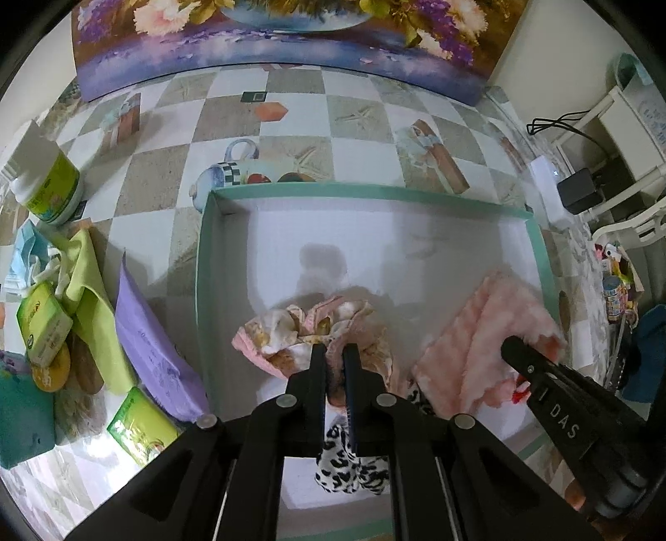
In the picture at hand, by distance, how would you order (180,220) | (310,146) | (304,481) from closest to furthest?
(304,481) < (180,220) < (310,146)

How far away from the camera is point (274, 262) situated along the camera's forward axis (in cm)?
16.1

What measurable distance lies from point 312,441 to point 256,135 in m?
0.22

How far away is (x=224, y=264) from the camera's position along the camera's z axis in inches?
6.02

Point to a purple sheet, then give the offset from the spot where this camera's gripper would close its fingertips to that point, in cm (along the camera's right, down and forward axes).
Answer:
(150, 345), offset (-8.7, -0.6, -3.2)

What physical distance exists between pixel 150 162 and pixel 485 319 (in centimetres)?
30.2

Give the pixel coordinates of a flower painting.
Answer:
(291, 37)

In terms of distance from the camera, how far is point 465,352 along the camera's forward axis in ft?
0.55

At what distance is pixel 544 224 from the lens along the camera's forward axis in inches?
9.82

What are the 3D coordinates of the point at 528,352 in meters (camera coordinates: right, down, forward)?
(0.125, 0.042, 0.123)

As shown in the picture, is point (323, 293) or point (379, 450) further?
point (323, 293)

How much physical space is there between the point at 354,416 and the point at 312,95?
27.2 cm

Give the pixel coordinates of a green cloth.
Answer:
(91, 300)

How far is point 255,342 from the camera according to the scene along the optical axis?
0.12 m

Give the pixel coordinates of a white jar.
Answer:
(48, 183)

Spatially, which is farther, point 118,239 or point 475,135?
point 475,135

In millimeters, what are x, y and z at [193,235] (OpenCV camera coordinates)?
(-96, -35, 157)

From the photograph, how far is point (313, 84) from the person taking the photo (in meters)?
0.21

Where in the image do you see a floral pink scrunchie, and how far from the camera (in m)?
[300,328], 0.133 m

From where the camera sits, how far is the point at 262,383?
14.2cm

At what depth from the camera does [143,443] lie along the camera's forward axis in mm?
98

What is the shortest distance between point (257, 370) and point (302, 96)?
249mm
